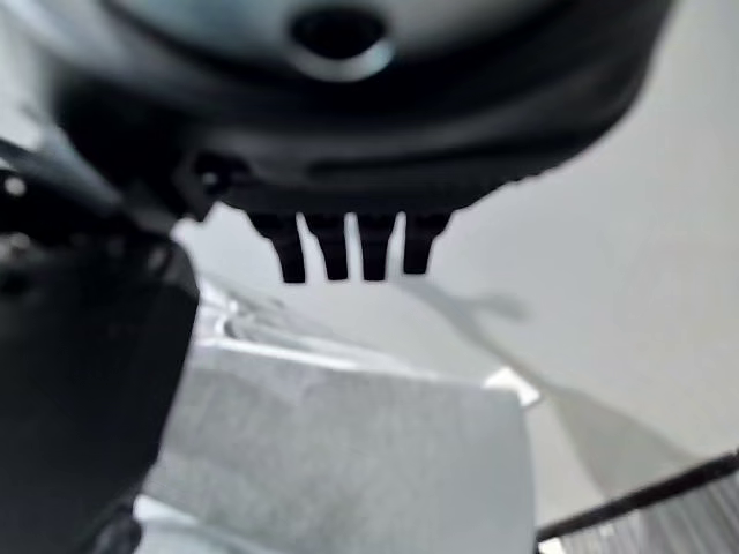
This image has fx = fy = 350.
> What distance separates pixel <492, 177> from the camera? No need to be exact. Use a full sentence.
The camera is separated from pixel <492, 177> by 71mm.
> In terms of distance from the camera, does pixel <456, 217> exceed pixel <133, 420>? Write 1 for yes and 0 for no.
1
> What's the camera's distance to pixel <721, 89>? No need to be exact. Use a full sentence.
The z-distance from the camera to pixel <721, 89> is 394mm.
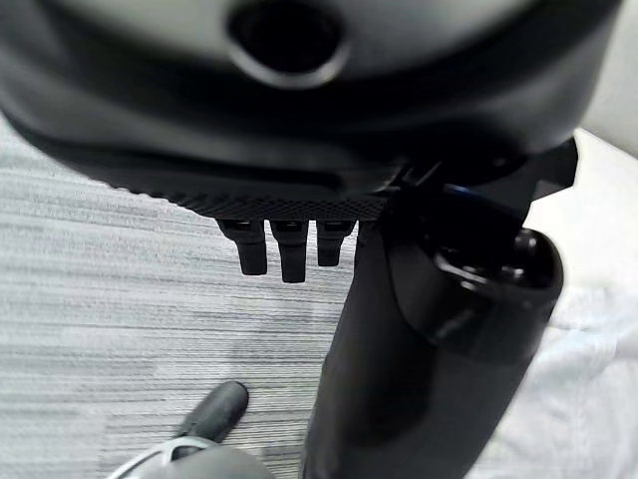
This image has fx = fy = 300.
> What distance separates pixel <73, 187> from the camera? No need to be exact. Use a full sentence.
The camera is separated from pixel <73, 187> by 586mm.
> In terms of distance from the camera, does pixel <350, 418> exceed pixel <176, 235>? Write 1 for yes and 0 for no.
0
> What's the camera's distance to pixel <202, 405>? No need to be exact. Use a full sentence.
The z-distance from the camera to pixel <202, 405> is 552mm.
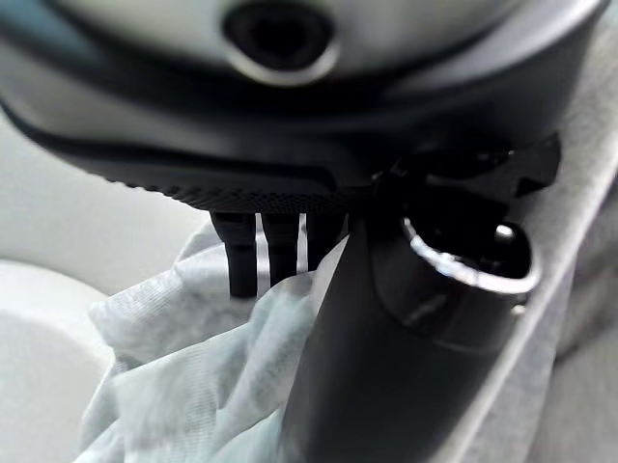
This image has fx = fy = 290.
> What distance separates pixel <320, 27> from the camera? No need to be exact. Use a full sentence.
The camera is separated from pixel <320, 27> by 44mm.
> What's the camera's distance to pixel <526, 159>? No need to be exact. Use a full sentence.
The z-distance from the camera to pixel <526, 159> is 62mm.
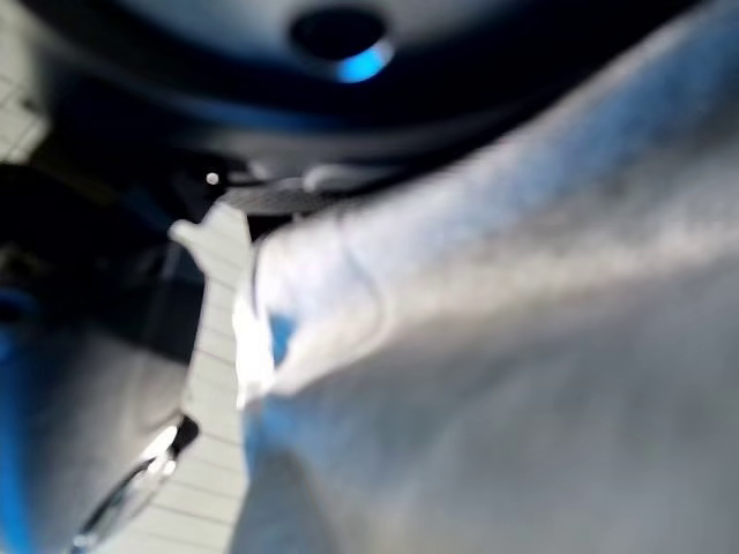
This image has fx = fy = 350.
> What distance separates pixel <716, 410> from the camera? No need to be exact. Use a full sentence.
The camera is separated from pixel <716, 410> by 44mm.
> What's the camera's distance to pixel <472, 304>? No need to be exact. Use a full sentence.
The z-distance from the camera to pixel <472, 304> is 64mm.
